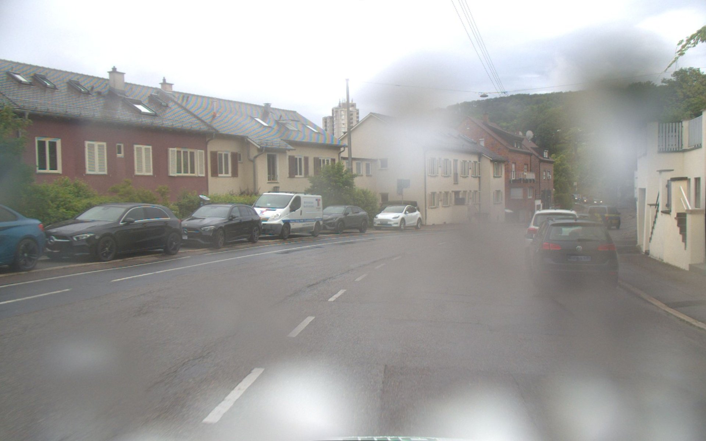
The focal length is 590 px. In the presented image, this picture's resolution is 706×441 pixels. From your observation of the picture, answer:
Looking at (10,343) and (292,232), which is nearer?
(10,343)

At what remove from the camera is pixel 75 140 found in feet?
89.0

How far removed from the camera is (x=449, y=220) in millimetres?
55015

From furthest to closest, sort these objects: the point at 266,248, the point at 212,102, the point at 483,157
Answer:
the point at 483,157, the point at 212,102, the point at 266,248

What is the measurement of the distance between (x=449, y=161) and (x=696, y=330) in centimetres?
4700

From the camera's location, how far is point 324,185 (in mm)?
37848

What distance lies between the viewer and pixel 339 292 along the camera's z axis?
1117cm

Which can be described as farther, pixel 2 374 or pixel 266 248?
pixel 266 248

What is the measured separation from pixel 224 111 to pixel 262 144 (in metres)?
5.11

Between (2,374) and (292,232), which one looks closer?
(2,374)

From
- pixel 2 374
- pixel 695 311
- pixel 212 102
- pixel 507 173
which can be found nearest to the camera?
pixel 2 374

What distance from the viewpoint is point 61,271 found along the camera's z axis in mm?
13213

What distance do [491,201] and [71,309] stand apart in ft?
183

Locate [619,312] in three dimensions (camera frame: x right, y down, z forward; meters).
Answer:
(4.20, 1.47, 9.60)

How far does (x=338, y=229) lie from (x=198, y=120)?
11368 millimetres

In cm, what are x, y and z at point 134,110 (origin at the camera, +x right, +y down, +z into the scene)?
(-1184, -538, 3138)

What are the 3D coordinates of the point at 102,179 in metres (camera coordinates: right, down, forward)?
(-12.25, -1.70, 28.41)

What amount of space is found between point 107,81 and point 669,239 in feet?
98.4

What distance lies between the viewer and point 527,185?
232 ft

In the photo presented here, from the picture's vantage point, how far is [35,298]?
31.9 ft

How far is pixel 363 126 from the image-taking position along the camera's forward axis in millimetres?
52781

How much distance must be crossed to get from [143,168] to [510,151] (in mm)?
50451

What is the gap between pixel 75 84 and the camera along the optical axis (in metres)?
30.3
